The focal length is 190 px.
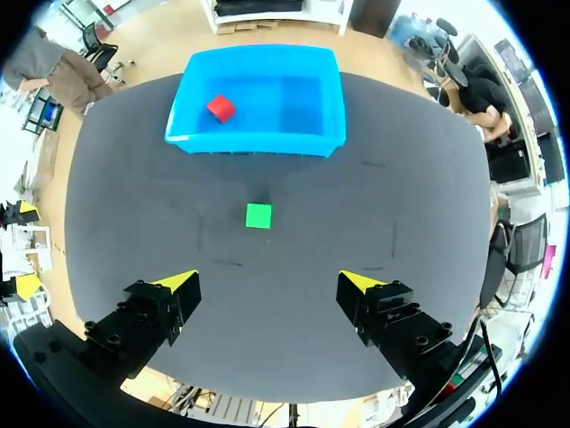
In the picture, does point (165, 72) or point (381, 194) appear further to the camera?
point (165, 72)

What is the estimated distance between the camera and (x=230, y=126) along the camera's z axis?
0.266m

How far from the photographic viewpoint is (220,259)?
26.5 cm

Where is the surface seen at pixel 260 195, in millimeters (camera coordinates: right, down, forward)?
(-34, -25, 268)

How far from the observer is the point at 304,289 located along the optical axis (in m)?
0.265

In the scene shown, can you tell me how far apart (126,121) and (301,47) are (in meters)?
0.375

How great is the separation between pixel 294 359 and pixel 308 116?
40.3 centimetres

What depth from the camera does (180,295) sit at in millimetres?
70

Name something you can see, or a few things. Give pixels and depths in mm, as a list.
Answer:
- green cube (259,215): 238 mm
- box (254,145): 234 mm

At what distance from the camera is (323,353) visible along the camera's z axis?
262mm

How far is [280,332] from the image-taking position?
0.262 meters

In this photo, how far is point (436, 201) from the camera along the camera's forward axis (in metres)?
0.270

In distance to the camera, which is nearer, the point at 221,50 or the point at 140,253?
the point at 221,50

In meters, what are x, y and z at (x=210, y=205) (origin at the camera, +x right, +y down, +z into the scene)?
(-0.110, -0.012, 0.266)

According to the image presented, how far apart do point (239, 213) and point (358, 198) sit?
175 millimetres

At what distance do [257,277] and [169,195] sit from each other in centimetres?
19.0

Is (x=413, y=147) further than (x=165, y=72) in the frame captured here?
No

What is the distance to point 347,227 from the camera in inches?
10.53
